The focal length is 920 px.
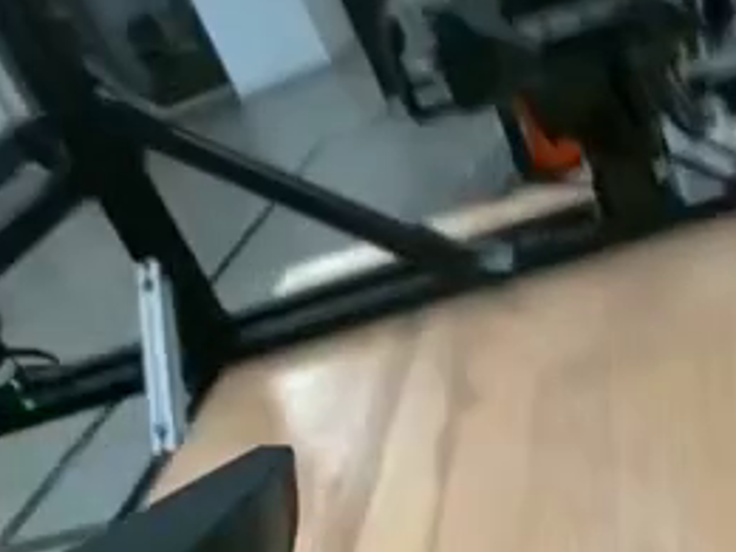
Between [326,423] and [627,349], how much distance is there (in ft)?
0.685

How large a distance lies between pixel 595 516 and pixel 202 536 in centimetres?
37.3

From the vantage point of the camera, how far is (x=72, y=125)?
2.312ft

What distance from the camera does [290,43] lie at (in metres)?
5.062

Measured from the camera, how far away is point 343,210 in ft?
2.295

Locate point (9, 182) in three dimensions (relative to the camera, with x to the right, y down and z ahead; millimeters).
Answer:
(-322, -84, 879)

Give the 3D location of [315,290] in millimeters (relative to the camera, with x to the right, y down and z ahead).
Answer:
(-42, 13, 790)

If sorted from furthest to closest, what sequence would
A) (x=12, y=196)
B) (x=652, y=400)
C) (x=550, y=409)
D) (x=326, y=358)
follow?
(x=12, y=196), (x=326, y=358), (x=550, y=409), (x=652, y=400)

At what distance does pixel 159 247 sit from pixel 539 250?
0.295 m

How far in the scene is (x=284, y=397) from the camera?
680 mm

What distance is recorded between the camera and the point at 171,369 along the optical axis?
28.12 inches

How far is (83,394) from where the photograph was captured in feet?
2.772

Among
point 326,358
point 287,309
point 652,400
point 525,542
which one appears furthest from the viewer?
point 287,309

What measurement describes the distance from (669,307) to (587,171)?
13.7cm

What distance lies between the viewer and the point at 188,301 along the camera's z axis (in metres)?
0.753

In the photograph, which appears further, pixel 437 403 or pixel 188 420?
pixel 188 420

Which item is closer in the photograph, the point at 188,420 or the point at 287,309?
the point at 188,420

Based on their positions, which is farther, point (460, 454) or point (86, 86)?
point (86, 86)

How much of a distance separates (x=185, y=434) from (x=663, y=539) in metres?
0.408

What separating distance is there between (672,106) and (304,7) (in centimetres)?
457.2

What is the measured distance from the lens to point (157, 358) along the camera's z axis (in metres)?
0.716

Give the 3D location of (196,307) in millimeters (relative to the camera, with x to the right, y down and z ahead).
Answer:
(-135, 26, 756)

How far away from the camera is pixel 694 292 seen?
1.824 ft
